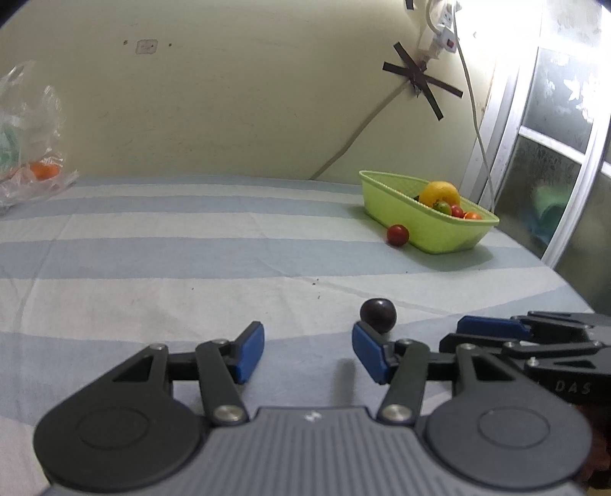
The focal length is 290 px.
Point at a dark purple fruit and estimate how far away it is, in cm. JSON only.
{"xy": [378, 315], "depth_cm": 18.6}
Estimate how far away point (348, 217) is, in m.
0.37
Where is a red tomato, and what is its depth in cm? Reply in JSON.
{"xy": [398, 235], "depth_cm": 31.4}
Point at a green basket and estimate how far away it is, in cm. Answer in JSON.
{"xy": [397, 206], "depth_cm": 32.9}
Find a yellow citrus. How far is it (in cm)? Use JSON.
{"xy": [442, 193], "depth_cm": 38.1}
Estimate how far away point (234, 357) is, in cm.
10.1
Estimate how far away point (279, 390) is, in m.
0.14
